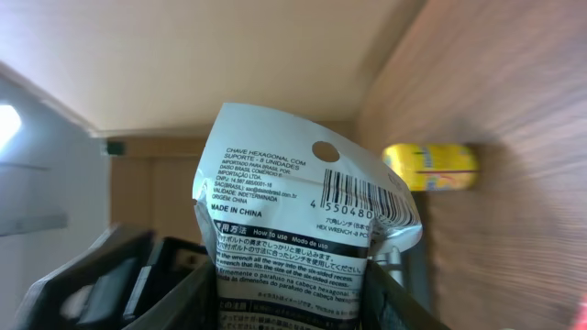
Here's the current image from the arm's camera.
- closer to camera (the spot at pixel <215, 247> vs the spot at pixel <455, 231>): the spot at pixel <215, 247>
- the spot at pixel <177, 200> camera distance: 920 mm
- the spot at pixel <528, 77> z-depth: 263 mm
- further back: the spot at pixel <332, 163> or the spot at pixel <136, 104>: the spot at pixel <136, 104>
